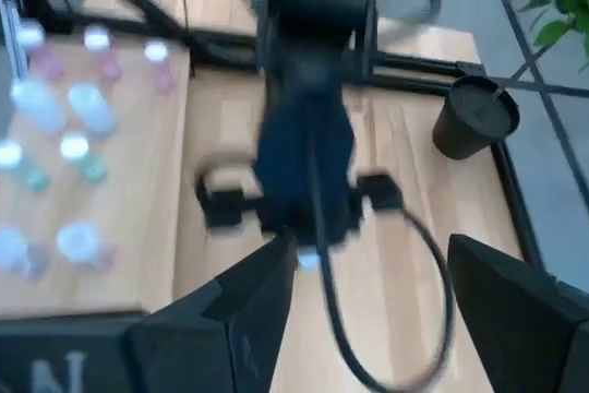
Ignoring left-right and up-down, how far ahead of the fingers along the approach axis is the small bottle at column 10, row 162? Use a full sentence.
To be level with the small bottle at column 10, row 162, the gripper must still advance 24.1 cm.
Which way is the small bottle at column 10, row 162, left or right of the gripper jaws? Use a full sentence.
In the photo, the small bottle at column 10, row 162 is found to the left of the gripper.
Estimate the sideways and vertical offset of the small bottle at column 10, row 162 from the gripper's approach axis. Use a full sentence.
The gripper should go 34.0 cm to the left and 3.6 cm down.
